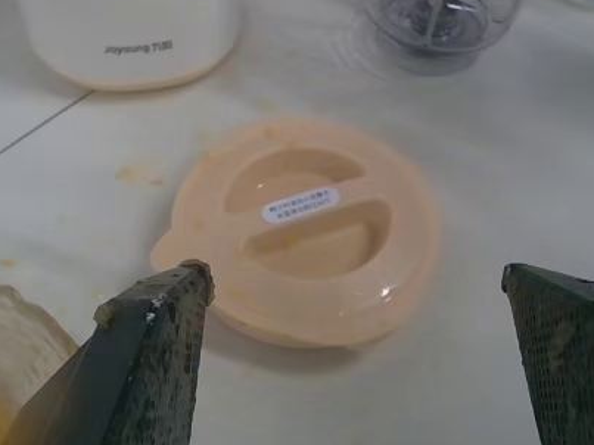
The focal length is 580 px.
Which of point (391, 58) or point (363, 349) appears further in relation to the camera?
point (391, 58)

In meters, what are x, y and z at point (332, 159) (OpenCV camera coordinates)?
(0.019, -0.034, 0.312)

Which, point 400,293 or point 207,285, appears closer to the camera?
point 207,285

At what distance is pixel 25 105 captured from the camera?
36.1 cm

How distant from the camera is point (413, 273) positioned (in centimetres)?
27.0

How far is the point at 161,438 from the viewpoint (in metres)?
0.071

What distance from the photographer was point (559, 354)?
8.1cm

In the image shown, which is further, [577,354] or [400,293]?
[400,293]

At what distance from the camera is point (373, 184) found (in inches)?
11.70

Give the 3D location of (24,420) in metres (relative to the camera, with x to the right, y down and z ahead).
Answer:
(-0.029, 0.021, 0.060)

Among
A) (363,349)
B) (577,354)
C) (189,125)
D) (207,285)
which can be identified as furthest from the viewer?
(189,125)

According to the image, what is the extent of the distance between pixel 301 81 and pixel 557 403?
0.328 m

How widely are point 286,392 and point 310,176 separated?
11.6cm

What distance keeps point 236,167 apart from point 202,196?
27 mm

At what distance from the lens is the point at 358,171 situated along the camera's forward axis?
0.308 m

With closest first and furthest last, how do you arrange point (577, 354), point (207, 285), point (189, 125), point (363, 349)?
point (577, 354), point (207, 285), point (363, 349), point (189, 125)

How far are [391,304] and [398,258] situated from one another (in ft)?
0.080

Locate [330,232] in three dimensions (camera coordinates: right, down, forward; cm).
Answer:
(1.6, 0.5, 28.2)

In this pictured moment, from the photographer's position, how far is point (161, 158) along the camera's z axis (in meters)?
0.335

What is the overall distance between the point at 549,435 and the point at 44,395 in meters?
0.070

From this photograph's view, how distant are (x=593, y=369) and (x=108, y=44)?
0.322 metres

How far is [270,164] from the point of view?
0.307 m

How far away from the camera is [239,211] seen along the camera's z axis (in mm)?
287
